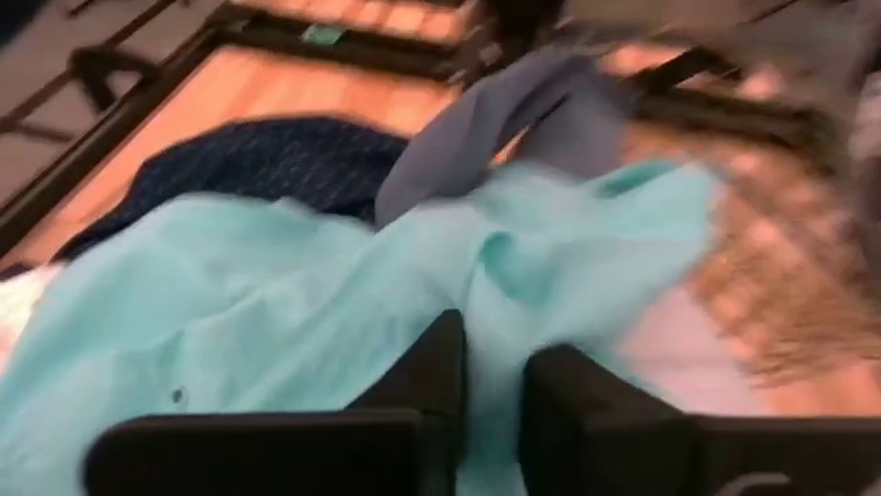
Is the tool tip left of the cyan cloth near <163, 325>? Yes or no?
no

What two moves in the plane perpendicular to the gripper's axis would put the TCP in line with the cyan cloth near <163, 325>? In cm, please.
left 15.5cm, down 5.8cm

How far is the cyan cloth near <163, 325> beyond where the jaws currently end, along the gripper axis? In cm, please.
10.4cm

